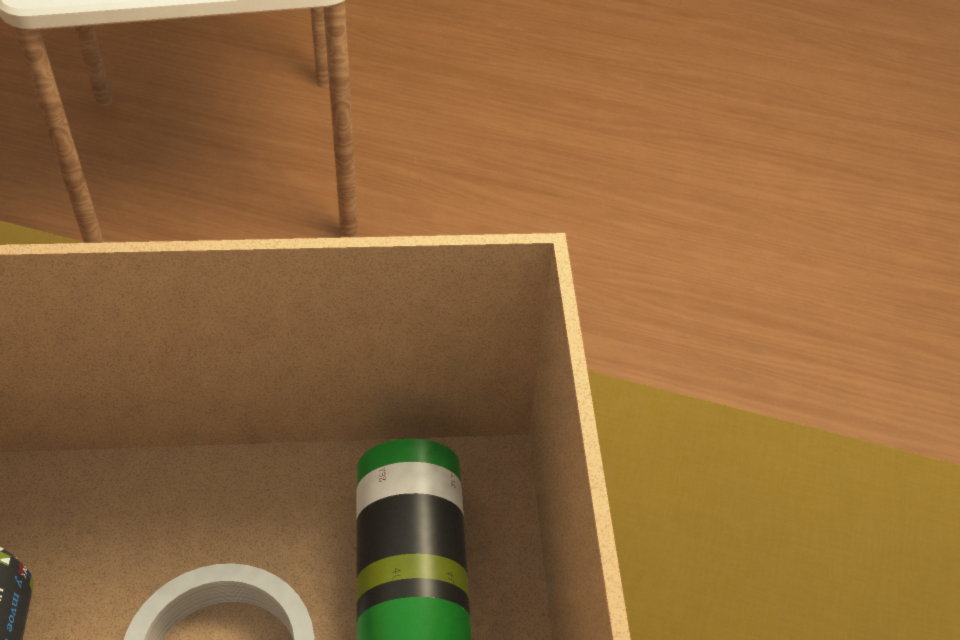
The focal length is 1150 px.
**what depth is the spot at x=368, y=75 at**
The camera sees the spot at x=368, y=75 at a depth of 205.5 cm.

**Tell me how far it is between the spot at x=368, y=75 and the spot at x=312, y=233.**
Measured point to point, the spot at x=368, y=75 and the spot at x=312, y=233 are 40.3 cm apart.

**camera distance: the spot at x=53, y=499 less than the spot at x=616, y=30?**
yes

**What is the depth value of the spot at x=312, y=233?**
In this image, the depth of the spot at x=312, y=233 is roughly 179.7 cm.

